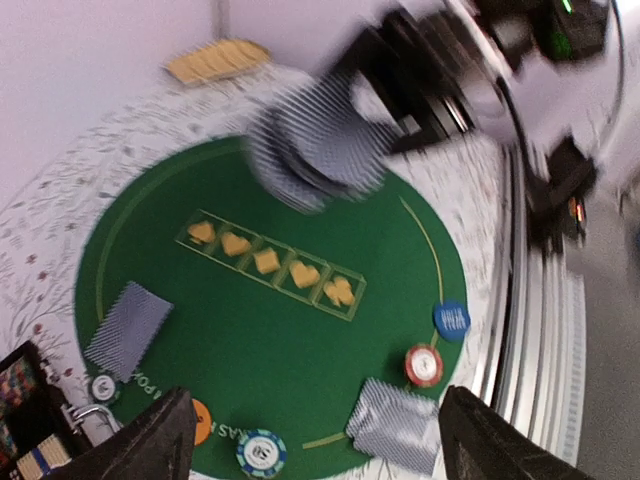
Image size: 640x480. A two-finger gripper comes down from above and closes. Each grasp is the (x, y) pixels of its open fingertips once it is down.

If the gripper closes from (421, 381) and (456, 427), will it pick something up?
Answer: No

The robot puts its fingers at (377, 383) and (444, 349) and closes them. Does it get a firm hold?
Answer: Yes

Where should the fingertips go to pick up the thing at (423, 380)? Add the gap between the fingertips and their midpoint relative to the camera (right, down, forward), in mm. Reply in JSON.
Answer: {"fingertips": [[398, 347], [431, 395]], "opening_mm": 62, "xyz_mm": [100, 139, 321]}

